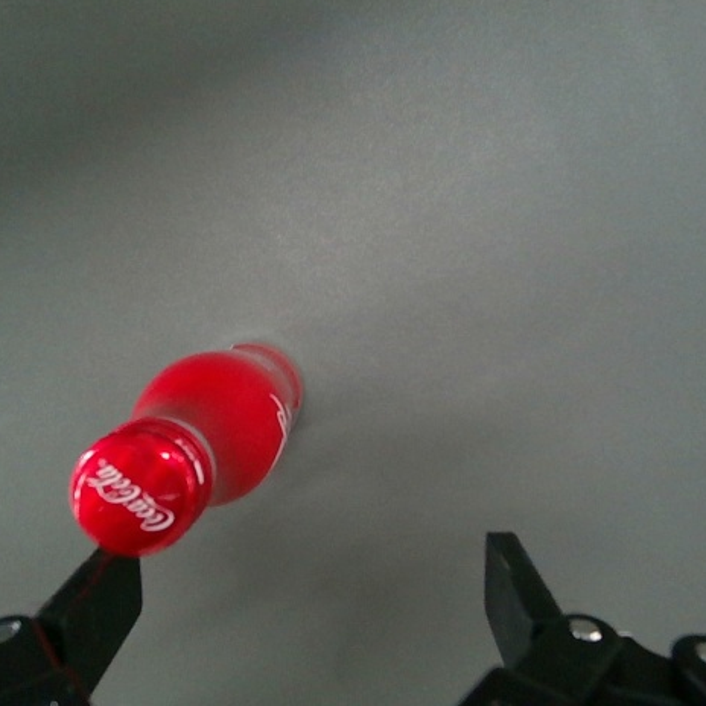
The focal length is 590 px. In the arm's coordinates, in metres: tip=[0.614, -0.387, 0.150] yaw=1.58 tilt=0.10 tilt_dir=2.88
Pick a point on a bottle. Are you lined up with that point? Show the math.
Bottle: pixel (203, 438)
Spot straight below the gripper: (318, 436)
Error right in the image ≈ -0.023 m
Error up in the image ≈ 0.032 m
Image right, in the arm's axes = (cos(yaw), sin(yaw)) = (cos(1.58), sin(1.58)) = (-0.009, 1.000)
Image up, in the arm's axes = (-sin(yaw), cos(yaw)) = (-1.000, -0.009)
Move = error right × image right + error up × image up = -0.023 × (-0.009, 1.000) + 0.032 × (-1.000, -0.009) = (-0.032, -0.023) m
New position = tip + move = (0.614, -0.387) + (-0.032, -0.023) = (0.582, -0.410) m
Length of the move = √((-0.032)² + (-0.023)²) = 0.039 m
Lined up (within 0.02 m)? 0.039 ≥ 0.02, so no
